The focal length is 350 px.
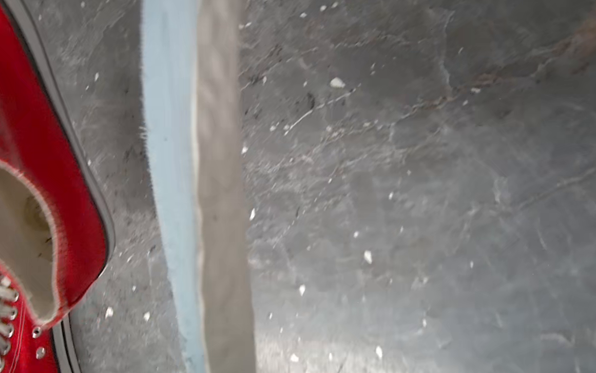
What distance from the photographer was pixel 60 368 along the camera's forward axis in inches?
12.27

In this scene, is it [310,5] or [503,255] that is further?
[310,5]

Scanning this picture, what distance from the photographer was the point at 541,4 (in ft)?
0.659

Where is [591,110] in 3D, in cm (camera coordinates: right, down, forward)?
(13.9, -3.3, 19.4)

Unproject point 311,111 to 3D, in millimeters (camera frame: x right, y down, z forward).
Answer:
(6, -47, 242)

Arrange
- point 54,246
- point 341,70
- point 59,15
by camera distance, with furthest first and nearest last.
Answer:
1. point 59,15
2. point 341,70
3. point 54,246

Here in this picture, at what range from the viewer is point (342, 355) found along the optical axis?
0.775 feet

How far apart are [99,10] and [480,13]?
31.1 cm

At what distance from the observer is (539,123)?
0.201 meters

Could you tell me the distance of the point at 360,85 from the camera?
0.757 ft

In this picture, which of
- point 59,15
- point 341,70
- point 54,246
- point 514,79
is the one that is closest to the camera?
point 54,246

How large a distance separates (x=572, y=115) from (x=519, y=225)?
0.055 metres

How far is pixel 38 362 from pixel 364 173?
343 mm

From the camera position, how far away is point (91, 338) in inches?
12.82

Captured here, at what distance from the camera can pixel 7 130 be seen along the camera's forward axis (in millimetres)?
166

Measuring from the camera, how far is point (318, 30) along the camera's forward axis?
0.240 metres

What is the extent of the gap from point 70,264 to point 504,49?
270 millimetres

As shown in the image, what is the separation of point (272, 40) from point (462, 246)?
0.574 ft

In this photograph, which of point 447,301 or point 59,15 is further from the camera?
point 59,15

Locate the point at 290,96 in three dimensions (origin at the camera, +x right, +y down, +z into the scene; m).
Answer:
(-0.008, -0.058, 0.246)

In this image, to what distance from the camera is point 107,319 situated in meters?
0.317

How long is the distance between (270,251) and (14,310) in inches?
10.52

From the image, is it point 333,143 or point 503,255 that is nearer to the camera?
point 503,255
